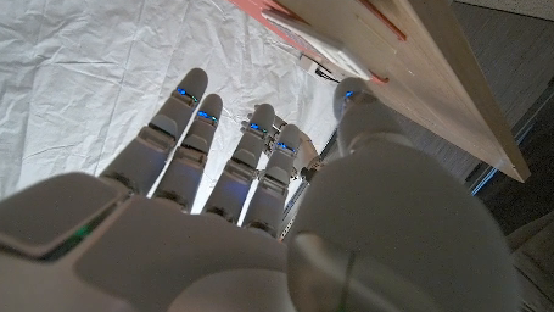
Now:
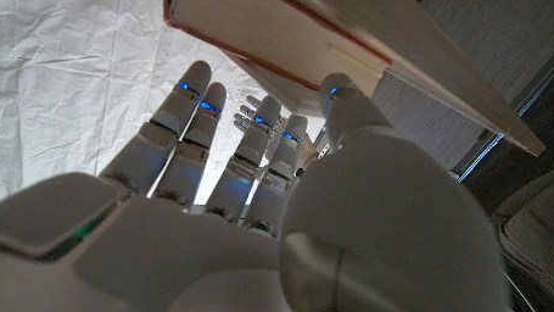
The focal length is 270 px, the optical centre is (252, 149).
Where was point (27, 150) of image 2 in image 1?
[29, 147]
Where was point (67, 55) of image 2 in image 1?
[85, 58]
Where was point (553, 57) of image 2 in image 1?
[531, 109]
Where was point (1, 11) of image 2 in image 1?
[31, 10]
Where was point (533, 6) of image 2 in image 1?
[511, 63]
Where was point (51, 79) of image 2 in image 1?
[66, 80]
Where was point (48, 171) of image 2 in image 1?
[46, 171]
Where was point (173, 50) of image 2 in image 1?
[184, 65]
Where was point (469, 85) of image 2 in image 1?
[468, 69]
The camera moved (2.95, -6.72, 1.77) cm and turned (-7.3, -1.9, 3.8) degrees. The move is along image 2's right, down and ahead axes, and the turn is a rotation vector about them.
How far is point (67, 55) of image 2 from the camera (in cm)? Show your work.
Match in image 1: (85, 58)
Lens distortion: small, but non-square pixels can throw off triangulation
Depth by eye ≈ 70.4 cm
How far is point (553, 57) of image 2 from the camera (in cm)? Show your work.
Match in image 1: (531, 109)
Lens distortion: small, but non-square pixels can throw off triangulation
Depth by eye ≈ 145.8 cm
